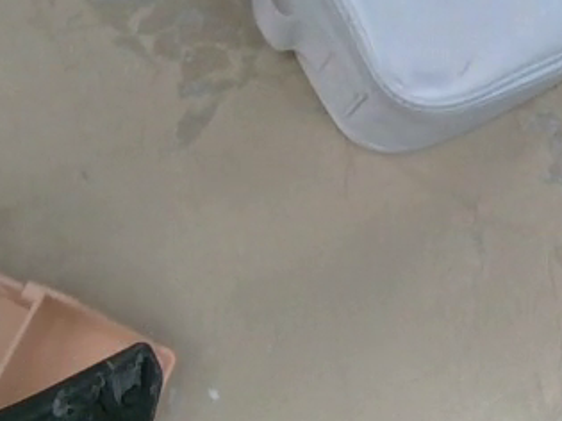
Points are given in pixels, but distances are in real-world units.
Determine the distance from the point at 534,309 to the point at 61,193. Roughly 28.8 centimeters in a straight line.
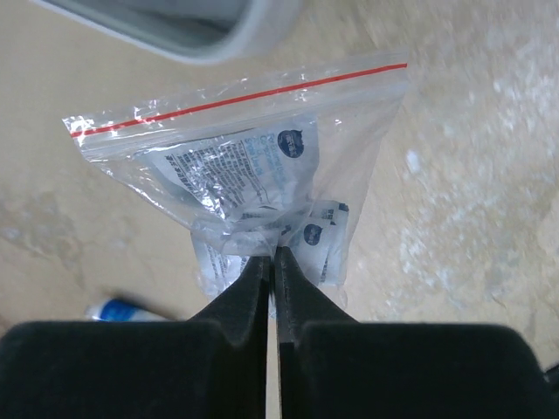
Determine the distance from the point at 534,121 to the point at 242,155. Roughly 20.1 centimeters in a straight line.
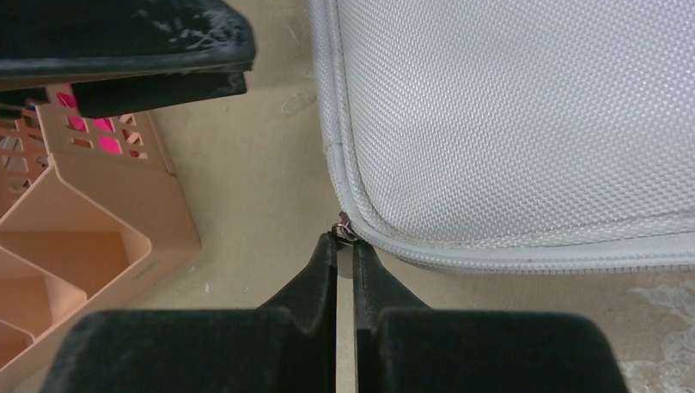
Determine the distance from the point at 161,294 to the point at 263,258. Roughly 10.8 centimeters in a straight line.
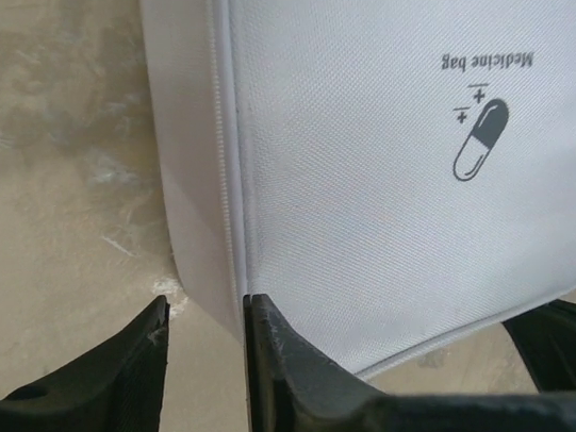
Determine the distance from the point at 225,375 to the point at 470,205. Roughly 17.2 centimeters in a straight line.
